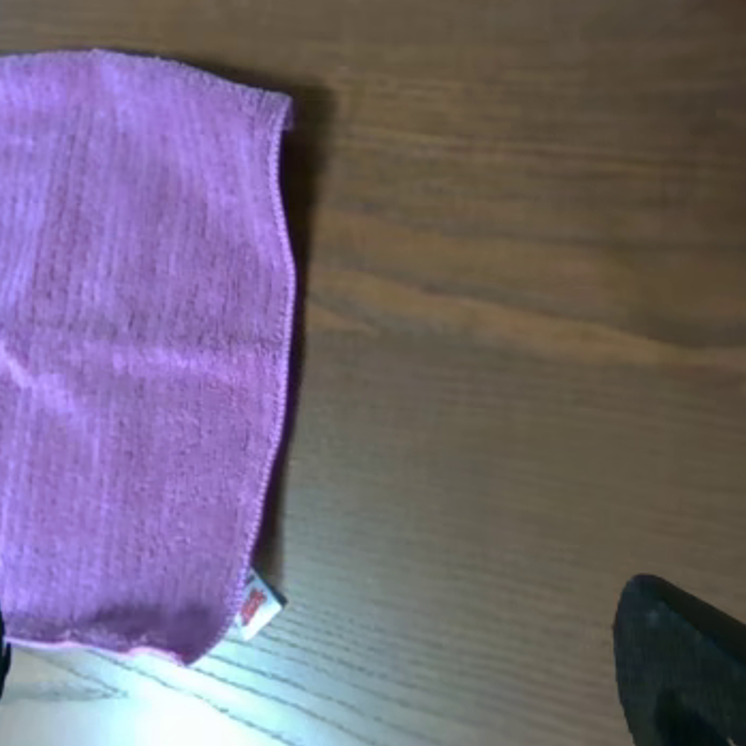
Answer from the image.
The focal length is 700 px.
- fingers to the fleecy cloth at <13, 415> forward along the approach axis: 0.223 m.
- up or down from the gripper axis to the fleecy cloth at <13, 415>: Down.
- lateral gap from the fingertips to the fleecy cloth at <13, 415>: 0.139 m left.
